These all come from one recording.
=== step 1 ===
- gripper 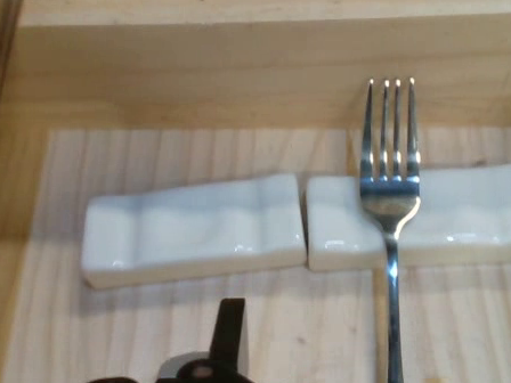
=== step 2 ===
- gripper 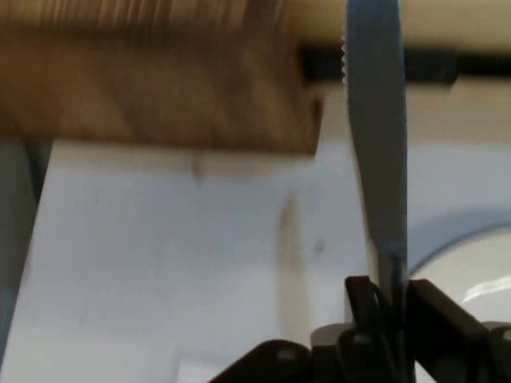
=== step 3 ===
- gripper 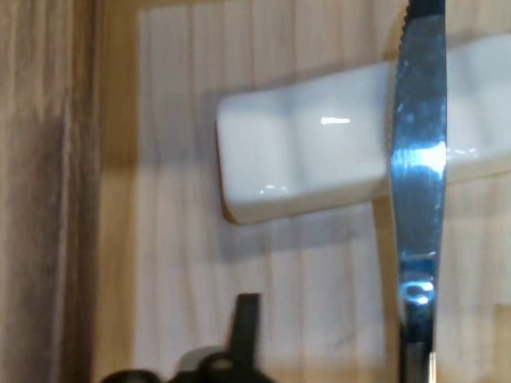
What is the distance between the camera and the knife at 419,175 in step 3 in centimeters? 21.7 cm
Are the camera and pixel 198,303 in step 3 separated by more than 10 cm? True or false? true
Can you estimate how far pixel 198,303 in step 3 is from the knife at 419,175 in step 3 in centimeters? 8.7 cm
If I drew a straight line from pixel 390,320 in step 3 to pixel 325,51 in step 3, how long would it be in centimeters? 10.0 cm
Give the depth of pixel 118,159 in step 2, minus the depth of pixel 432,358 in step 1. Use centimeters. 14.6 cm
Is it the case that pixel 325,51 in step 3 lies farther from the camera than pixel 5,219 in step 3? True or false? true
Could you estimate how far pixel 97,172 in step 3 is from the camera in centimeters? 15.1 cm
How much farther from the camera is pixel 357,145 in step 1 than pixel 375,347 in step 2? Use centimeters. 21.8 cm
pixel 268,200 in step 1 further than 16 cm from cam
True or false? true
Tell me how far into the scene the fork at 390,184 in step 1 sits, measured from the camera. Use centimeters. 30.6 cm
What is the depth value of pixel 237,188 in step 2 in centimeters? 42.2 cm
